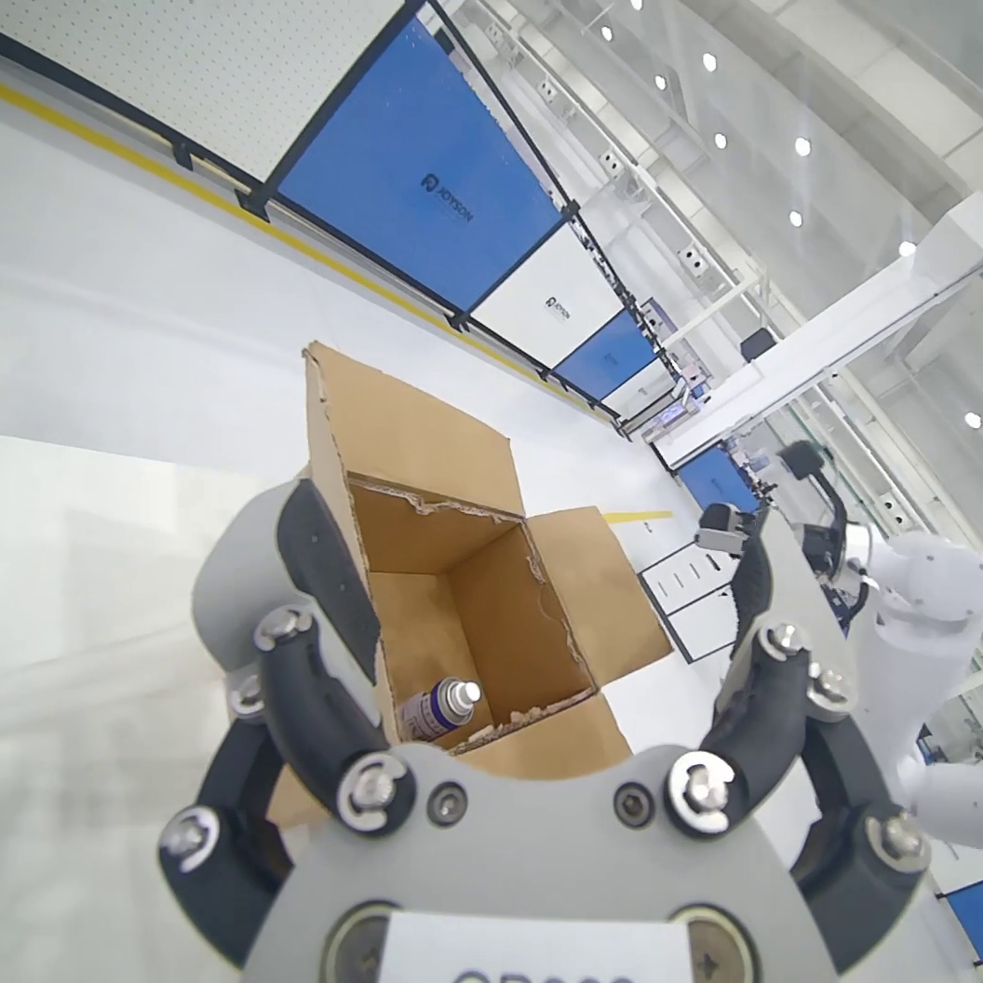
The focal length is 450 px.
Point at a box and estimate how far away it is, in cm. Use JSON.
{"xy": [537, 609], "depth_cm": 56.0}
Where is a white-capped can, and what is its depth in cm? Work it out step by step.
Location: (438, 711)
Opposite edges: (429, 690), (450, 731)
Span in the image = √((450 − 429)² + (731 − 690)²) = 46 px
Physical span ≈ 4.0 cm
Distance = focal length × physical span ÷ span in the image = 450 × 4.0 ÷ 46 = 39.1 cm
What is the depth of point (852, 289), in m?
6.499
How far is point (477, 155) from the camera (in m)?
2.256
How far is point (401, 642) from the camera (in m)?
0.515
